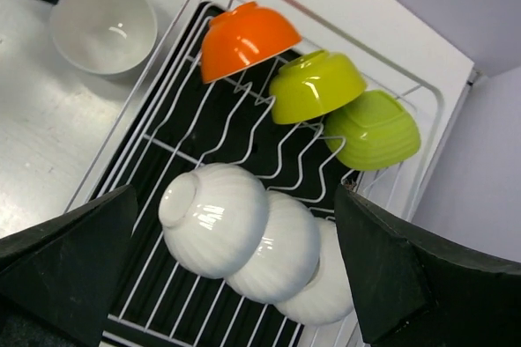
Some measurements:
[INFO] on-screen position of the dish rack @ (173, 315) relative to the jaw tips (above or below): below
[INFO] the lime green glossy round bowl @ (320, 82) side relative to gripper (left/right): right
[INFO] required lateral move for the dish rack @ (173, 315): left
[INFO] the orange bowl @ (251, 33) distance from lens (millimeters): 335
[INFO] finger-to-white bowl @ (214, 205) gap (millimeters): 167
